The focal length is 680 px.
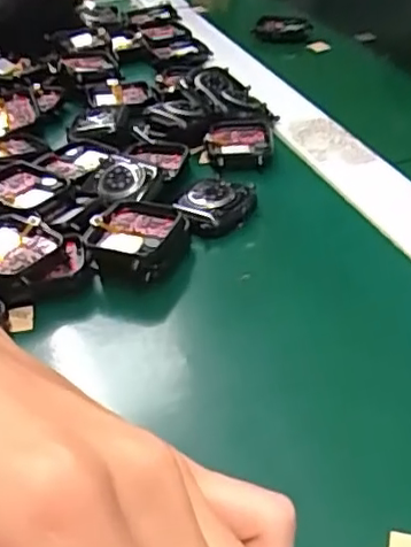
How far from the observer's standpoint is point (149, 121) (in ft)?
1.386

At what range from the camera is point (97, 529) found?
12.6 cm

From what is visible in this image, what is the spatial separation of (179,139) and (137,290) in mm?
134

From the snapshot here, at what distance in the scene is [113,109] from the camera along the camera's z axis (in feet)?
1.432

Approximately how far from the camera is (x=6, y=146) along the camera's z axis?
0.420 m

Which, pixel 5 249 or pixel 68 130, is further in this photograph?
pixel 68 130

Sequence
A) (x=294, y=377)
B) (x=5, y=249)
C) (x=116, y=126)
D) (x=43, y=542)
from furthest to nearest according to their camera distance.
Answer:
1. (x=116, y=126)
2. (x=5, y=249)
3. (x=294, y=377)
4. (x=43, y=542)

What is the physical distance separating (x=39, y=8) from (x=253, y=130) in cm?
23.9

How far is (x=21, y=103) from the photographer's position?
1.474ft

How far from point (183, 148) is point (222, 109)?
0.043 metres

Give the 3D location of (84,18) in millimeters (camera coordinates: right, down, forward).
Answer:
(-97, -203, 573)

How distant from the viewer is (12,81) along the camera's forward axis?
0.479 metres

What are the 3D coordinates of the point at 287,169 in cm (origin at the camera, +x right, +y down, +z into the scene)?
(4.6, -5.8, 38.9)

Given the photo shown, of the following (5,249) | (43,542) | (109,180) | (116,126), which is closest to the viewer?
(43,542)

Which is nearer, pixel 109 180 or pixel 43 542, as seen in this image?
pixel 43 542

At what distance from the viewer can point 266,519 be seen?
6.99 inches

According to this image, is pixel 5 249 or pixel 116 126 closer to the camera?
pixel 5 249

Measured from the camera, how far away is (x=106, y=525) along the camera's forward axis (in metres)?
0.128

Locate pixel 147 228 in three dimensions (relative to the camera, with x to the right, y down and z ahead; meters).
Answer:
(-0.027, -0.021, 0.321)

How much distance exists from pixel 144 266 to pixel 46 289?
0.143 feet

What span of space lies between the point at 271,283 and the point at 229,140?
0.120m

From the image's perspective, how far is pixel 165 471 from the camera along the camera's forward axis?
0.146 m

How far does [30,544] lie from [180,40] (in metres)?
0.486
